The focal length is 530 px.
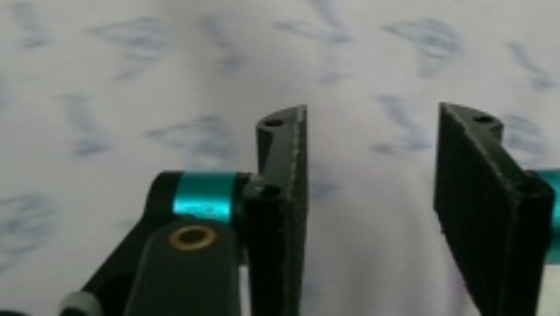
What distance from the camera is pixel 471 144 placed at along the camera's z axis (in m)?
0.087

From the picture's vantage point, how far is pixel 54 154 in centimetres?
17.6

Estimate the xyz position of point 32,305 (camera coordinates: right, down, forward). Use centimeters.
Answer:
(-6.7, 4.0, 15.2)

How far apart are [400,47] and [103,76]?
0.363 ft

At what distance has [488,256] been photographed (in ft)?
0.265

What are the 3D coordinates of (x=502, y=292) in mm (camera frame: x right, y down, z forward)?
(33, 20, 76)

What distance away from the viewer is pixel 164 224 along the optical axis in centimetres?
8.0

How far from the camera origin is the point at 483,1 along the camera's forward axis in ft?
0.710

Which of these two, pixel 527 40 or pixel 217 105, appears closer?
pixel 217 105

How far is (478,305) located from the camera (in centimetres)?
8.5

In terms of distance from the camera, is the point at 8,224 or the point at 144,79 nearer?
the point at 8,224

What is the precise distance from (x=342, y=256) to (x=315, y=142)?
0.133 ft

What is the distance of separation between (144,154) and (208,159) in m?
0.021

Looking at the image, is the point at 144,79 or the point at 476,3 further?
the point at 476,3

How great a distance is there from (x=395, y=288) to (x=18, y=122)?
0.133 meters

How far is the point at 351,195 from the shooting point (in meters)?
0.170

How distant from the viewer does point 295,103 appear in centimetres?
18.7

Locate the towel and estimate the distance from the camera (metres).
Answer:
[105, 23], 0.204 metres
